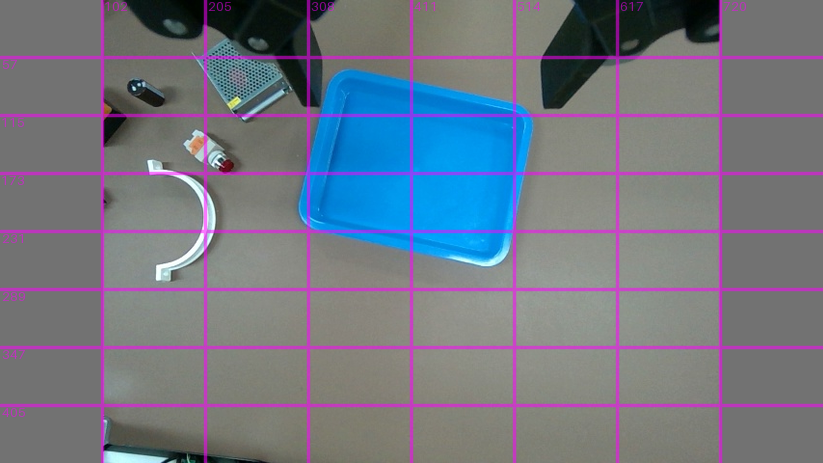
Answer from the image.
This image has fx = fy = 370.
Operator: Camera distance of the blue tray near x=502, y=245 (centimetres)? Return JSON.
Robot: {"estimate_cm": 57.7}
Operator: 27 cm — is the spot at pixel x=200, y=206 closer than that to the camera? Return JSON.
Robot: {"estimate": false}
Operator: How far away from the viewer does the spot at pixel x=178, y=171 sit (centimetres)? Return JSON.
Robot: {"estimate_cm": 62.6}
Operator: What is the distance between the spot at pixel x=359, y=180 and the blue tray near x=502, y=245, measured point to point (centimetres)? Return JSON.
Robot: {"estimate_cm": 25.1}
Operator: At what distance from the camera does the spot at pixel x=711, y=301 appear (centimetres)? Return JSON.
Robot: {"estimate_cm": 59.0}
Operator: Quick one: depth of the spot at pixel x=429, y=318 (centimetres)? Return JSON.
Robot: {"estimate_cm": 59.9}
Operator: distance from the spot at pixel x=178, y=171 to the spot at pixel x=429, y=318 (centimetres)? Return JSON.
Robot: {"estimate_cm": 48.7}
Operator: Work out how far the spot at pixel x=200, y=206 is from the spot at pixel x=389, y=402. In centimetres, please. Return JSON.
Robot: {"estimate_cm": 44.6}
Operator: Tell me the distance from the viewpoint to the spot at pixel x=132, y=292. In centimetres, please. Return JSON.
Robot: {"estimate_cm": 61.3}
